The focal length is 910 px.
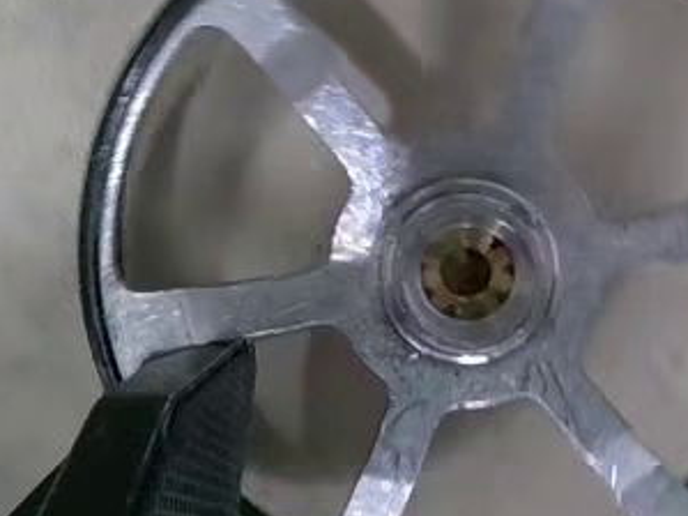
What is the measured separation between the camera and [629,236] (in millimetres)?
100

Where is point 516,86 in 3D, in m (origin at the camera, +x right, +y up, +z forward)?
(0.019, 0.019, 0.099)

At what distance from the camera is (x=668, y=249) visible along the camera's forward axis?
0.10 meters

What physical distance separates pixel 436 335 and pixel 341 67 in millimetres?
31

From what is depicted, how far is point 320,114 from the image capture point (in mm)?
101

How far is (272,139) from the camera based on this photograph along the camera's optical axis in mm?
119

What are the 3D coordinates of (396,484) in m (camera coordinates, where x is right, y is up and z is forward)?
(0.006, -0.026, 0.104)

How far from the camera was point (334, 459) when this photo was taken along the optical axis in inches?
4.72

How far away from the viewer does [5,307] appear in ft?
0.37

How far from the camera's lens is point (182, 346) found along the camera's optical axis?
0.10m

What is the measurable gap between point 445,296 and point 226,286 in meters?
0.02

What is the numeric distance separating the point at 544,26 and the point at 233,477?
58mm

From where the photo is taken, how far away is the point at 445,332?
10.1cm

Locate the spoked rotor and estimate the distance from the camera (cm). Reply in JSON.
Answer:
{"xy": [468, 270], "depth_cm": 10.1}

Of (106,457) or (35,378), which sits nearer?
(106,457)

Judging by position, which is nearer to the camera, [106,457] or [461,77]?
[106,457]

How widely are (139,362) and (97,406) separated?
2.3 cm
